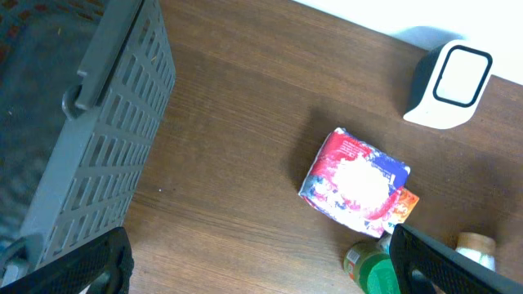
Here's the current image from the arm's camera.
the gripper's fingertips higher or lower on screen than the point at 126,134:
lower
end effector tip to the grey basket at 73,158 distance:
16.4 centimeters
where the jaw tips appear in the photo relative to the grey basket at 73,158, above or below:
below
